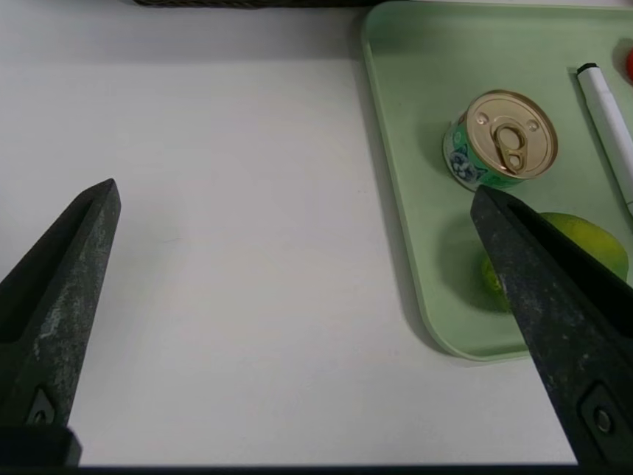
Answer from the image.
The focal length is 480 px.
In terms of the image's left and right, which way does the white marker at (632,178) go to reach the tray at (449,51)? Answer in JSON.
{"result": "left"}

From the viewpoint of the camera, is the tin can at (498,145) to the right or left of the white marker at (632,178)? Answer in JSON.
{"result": "left"}

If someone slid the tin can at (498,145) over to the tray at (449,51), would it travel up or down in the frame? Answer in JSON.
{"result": "up"}

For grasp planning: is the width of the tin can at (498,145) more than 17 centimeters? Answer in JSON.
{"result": false}

